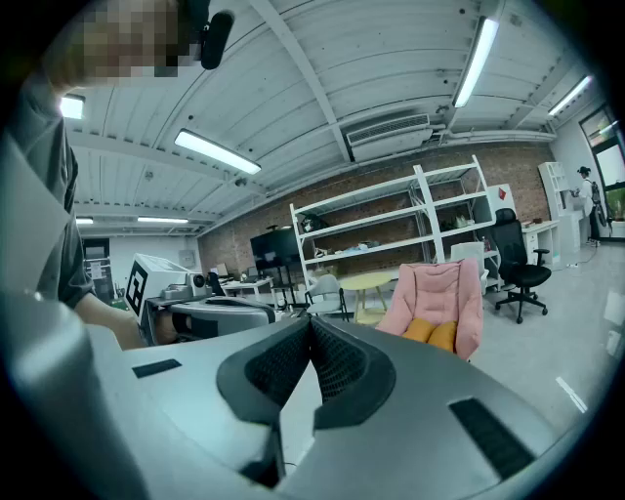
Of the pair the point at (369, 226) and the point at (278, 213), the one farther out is the point at (278, 213).
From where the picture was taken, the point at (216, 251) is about 14ft away.
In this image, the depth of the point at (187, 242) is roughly 14ft.
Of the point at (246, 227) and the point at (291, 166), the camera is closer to the point at (291, 166).
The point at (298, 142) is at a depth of 6ft.
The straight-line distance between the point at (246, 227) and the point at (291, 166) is 6ft.
